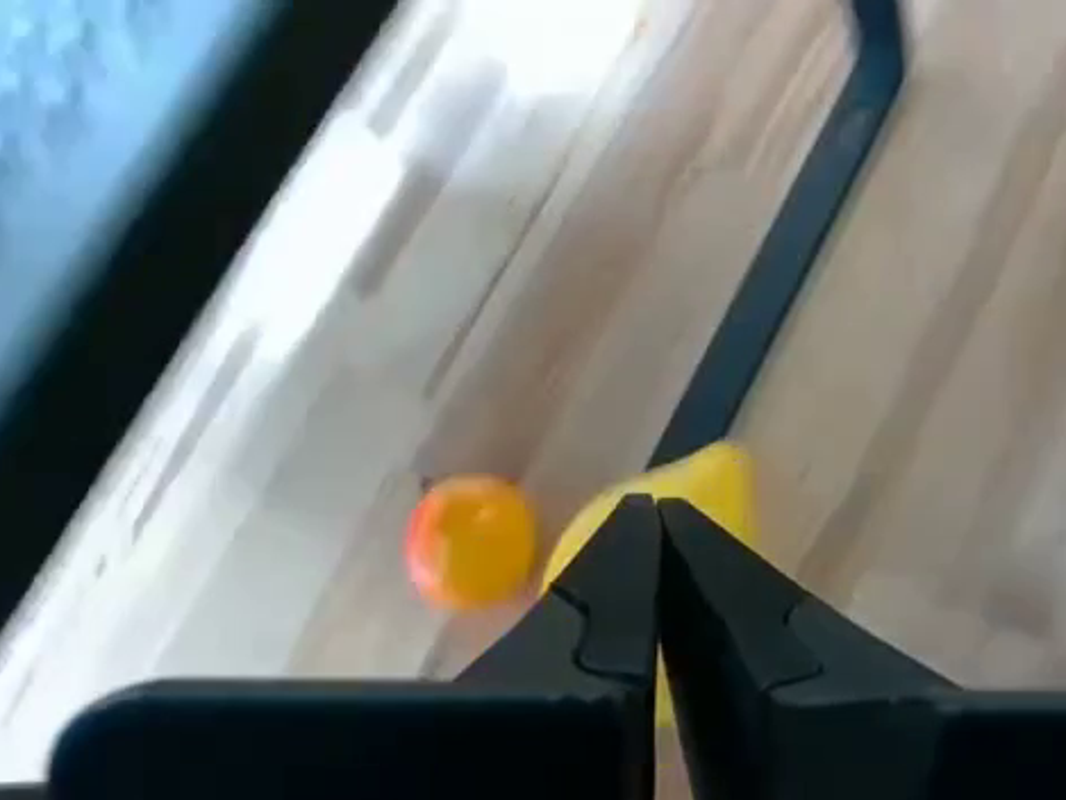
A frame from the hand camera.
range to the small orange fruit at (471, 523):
17.6 centimeters.
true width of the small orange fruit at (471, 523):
3.0 centimeters.
